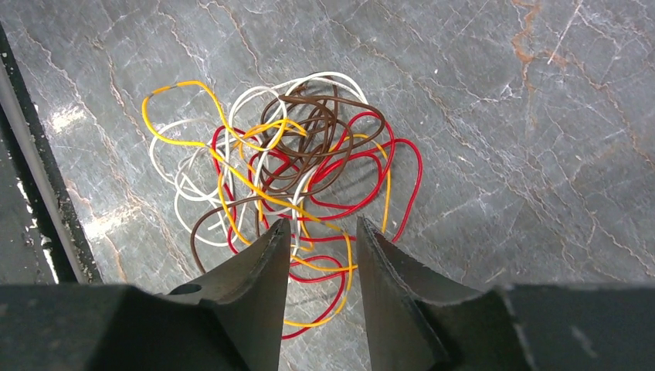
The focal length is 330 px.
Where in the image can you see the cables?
(287,176)

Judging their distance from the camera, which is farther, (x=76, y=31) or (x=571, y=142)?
(x=76, y=31)

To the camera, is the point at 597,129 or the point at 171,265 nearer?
the point at 597,129

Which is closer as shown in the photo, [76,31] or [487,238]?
[487,238]

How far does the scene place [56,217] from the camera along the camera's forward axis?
9.29 inches

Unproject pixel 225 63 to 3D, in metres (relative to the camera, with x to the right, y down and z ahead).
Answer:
(-0.062, -0.076, 0.207)

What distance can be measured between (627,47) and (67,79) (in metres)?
0.337

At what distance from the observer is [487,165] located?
18.2cm

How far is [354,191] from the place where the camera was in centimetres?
19.5

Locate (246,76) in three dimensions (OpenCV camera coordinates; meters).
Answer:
(-0.049, -0.068, 0.205)

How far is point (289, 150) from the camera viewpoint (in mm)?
189

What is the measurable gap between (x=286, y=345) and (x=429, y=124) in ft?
0.516

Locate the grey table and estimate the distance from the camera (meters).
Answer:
(510, 116), 0.179 meters

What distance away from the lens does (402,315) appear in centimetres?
6.1

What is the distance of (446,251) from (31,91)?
0.981ft

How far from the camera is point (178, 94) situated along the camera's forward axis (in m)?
0.214

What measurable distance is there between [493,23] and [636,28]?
0.067 metres

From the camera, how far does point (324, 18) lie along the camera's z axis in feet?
0.641

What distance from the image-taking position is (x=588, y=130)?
0.566 ft
